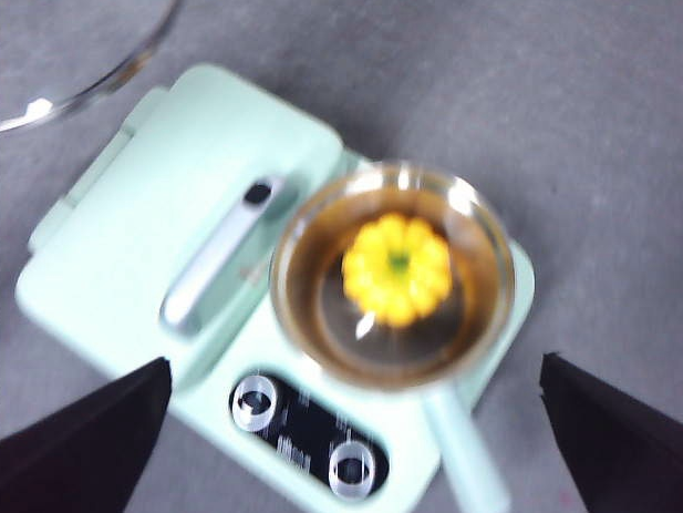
Q1. How far is it from the steamer at (479,225) over to the pumpkin at (396,268), in millimetres? Use a full sentence.
A1. The 3D distance between the steamer at (479,225) and the pumpkin at (396,268) comes to 68 millimeters.

Q2. How far is it from the surface at (81,77) over to the surface at (288,68), in millimetres? Use a full sentence.
A2. The 3D distance between the surface at (81,77) and the surface at (288,68) comes to 224 millimeters.

Q3. How far is it from the surface at (101,494) over to the surface at (476,100), in millimetres? Use a full sentence.
A3. The 3D distance between the surface at (101,494) and the surface at (476,100) comes to 482 millimeters.

Q4. How far is it from the surface at (2,410) over to the surface at (141,499), in millimetres? Use a full sentence.
A4. The 3D distance between the surface at (2,410) and the surface at (141,499) comes to 155 millimeters.

Q5. Work out how far the steamer at (479,225) is from the camera's viewpoint. Give it in millimetres. Use a full sentence.
A5. Along the camera's viewing axis, the steamer at (479,225) is 310 millimeters out.

Q6. What is the distance between the camera and the surface at (141,499), in millimetres? Tell me briefly.
A6. The depth of the surface at (141,499) is 429 millimeters.

Q7. Estimate how far from the lens the pumpkin at (396,268) is. Give it in millimetres. Use a full sentence.
A7. The distance from the camera to the pumpkin at (396,268) comes out to 349 millimeters.

